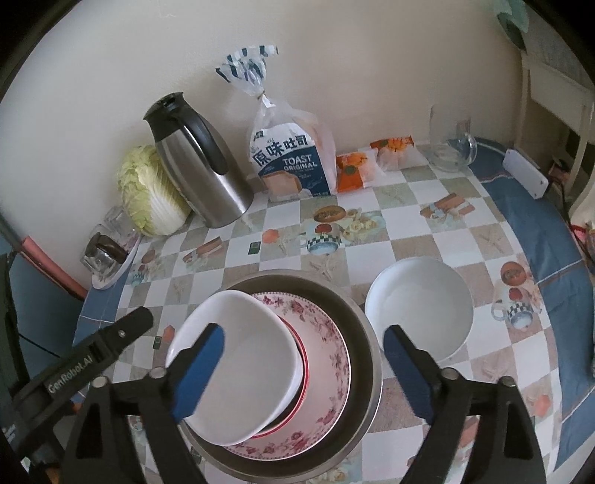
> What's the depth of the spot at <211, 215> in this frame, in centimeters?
About 41.7 cm.
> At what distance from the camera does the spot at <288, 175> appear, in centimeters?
The camera is 36.3 cm from the spot at <288, 175>.
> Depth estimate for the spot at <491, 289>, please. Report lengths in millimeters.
Depth: 222 mm.
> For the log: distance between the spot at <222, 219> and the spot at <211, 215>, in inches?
About 0.9 in apart.
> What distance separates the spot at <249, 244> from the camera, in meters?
The spot at <249, 244> sits about 0.383 m away.
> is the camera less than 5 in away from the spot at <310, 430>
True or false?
False.
